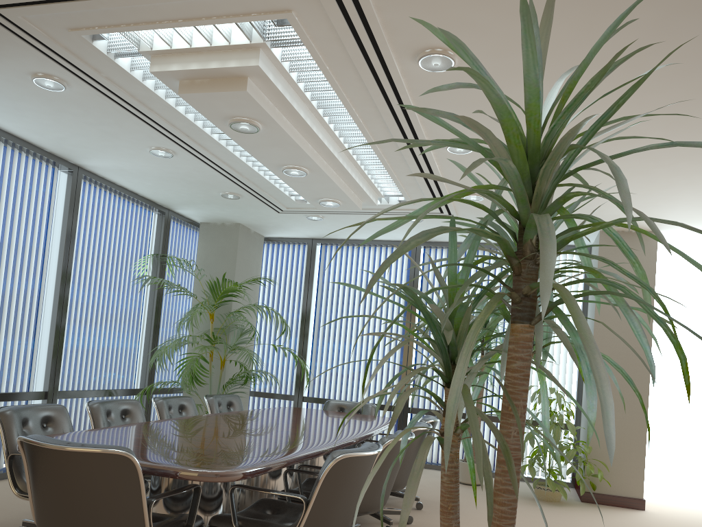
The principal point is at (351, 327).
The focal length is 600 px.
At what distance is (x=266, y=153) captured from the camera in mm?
4654

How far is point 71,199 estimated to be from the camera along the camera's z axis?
601 centimetres

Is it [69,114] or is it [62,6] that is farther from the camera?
[69,114]

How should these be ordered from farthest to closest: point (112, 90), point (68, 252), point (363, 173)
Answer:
point (68, 252)
point (363, 173)
point (112, 90)

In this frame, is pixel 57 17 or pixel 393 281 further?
pixel 393 281

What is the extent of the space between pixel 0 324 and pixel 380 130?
381 cm

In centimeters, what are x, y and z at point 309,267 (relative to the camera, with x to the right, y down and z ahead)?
(-59, -86, 867)

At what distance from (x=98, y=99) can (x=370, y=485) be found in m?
3.32

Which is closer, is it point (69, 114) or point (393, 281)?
point (69, 114)

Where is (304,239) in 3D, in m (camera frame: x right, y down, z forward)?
(-0.68, -1.27, 8.73)

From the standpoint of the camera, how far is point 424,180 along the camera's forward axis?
18.2 ft

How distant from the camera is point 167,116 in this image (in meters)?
4.57

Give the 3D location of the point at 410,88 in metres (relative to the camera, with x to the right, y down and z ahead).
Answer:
(0.37, -1.49, 3.76)

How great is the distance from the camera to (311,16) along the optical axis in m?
3.07

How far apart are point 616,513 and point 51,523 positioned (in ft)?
17.9

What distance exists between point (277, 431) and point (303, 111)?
229cm

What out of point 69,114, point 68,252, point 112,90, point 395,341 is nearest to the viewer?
point 112,90

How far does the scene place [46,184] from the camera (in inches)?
229

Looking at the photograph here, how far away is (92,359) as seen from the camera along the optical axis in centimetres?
667

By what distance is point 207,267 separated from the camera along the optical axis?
8171mm

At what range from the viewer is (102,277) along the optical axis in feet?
21.8

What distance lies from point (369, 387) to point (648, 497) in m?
3.73

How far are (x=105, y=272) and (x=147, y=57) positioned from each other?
3.57 m
